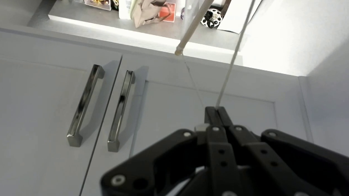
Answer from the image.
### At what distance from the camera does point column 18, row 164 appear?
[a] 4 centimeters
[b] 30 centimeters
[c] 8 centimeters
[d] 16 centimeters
[b]

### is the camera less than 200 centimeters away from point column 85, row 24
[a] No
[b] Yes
[b]

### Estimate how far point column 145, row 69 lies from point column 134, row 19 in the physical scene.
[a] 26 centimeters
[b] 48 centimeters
[b]

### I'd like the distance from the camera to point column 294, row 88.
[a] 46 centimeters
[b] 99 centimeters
[a]

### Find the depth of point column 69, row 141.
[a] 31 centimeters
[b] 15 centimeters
[a]

